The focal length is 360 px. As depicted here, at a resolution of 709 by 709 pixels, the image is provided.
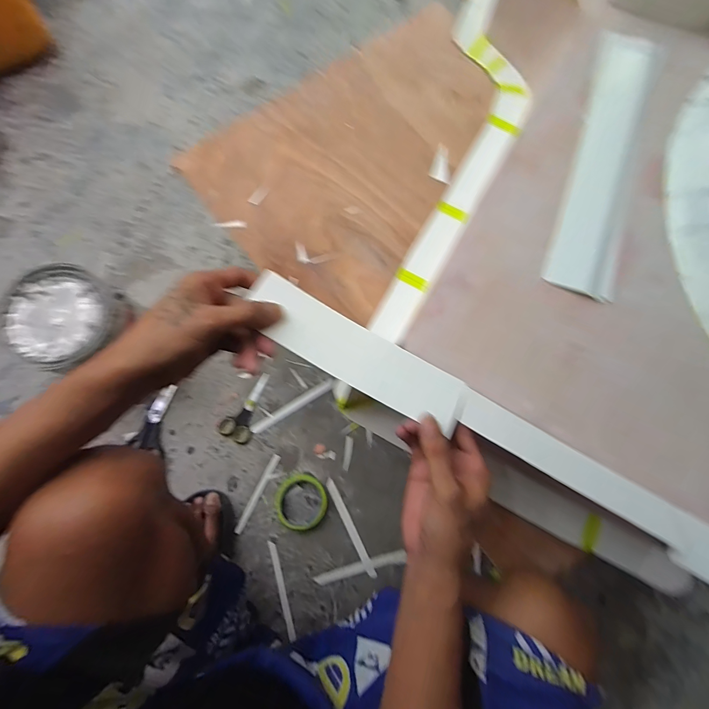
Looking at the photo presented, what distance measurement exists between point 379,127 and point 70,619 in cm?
68.1

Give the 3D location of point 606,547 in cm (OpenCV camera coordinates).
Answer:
(30.8, 23.6, 44.6)

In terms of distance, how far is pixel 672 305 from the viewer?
1.186ft

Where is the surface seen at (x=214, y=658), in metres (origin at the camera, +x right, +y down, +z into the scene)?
(-0.149, 0.326, 0.391)

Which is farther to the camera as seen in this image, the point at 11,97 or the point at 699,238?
the point at 11,97

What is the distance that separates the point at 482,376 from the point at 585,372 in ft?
0.314

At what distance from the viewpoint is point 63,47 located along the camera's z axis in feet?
2.954

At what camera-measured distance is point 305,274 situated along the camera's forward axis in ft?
1.730

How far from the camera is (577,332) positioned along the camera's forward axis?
36.3 cm

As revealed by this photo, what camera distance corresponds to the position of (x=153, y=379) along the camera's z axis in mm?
301

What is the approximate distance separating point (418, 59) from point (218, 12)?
0.662 m

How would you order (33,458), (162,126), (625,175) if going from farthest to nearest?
(162,126) → (625,175) → (33,458)

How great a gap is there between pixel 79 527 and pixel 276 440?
1.467 feet

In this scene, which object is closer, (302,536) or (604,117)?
(604,117)

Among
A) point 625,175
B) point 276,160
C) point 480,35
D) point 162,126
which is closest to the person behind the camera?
point 625,175

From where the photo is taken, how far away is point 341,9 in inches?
37.45

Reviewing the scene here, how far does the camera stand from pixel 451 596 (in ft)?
0.969

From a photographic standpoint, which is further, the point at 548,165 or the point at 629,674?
the point at 629,674

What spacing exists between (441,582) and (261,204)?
524mm

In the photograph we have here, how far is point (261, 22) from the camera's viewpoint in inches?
36.71

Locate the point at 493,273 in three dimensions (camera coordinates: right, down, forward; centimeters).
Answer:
(14.8, -8.6, 38.9)

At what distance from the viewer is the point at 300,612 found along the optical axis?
65.0 cm

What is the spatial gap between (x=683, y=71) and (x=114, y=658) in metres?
0.896
